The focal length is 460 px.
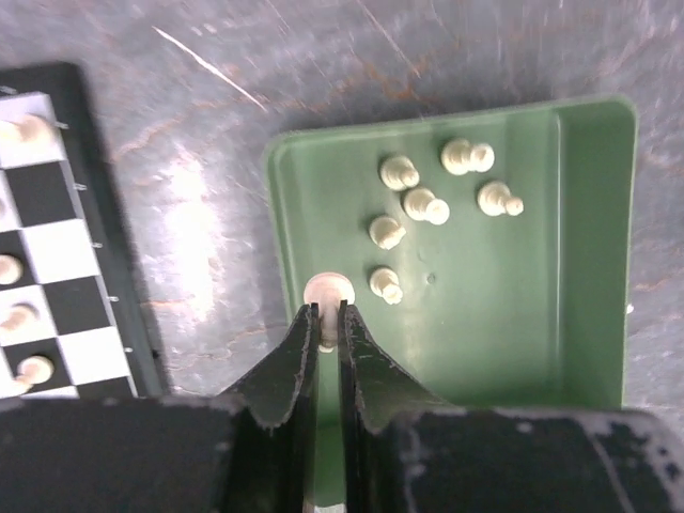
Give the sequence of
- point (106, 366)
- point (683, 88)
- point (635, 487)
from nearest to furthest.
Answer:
point (635, 487), point (106, 366), point (683, 88)

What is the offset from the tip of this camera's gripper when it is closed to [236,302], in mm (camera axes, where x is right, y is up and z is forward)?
(-61, -10, 135)

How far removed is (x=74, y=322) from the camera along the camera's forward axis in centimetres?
25.7

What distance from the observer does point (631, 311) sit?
1.056ft

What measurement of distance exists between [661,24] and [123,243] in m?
0.34

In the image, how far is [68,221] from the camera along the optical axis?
9.58 inches

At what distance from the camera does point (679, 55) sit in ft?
0.92

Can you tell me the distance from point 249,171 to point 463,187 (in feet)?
0.42

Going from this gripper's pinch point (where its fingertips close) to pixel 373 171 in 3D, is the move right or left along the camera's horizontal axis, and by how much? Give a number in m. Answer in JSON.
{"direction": "right", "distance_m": 0.022}

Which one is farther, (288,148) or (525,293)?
(525,293)

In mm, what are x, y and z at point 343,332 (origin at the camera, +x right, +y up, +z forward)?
(0, -19, 117)

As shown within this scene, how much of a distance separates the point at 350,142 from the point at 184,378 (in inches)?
7.08

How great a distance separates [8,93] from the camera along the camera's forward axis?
225mm

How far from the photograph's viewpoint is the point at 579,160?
0.27 m

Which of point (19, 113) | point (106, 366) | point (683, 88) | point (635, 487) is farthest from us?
point (683, 88)

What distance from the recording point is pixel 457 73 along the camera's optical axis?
10.51 inches

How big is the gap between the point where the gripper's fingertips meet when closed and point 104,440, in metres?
0.12

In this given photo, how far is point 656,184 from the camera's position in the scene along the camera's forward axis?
301 mm

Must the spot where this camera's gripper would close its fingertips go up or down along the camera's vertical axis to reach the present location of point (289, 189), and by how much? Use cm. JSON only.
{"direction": "up", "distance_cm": 5.8}

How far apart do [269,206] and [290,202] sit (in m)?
0.01

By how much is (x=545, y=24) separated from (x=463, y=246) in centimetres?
13.7

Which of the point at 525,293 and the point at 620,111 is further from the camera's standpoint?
the point at 525,293

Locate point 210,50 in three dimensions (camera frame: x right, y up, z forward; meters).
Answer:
(-0.071, 0.111, 0.247)

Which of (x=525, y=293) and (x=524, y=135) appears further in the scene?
(x=525, y=293)

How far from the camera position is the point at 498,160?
0.923ft

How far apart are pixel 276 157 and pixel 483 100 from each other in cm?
12.6

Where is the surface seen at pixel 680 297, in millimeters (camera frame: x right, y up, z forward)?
(237, -29, 325)
